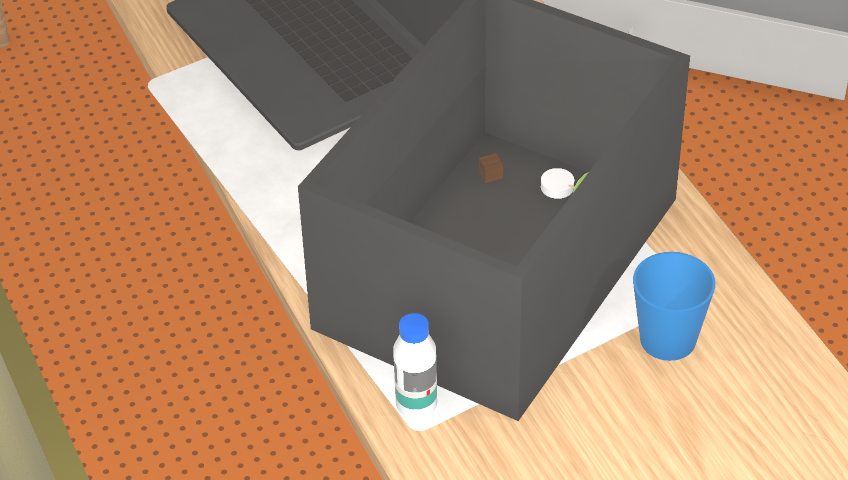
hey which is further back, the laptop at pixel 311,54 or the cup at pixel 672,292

the laptop

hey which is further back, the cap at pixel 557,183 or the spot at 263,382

the spot at 263,382

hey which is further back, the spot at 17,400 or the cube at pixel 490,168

the cube at pixel 490,168

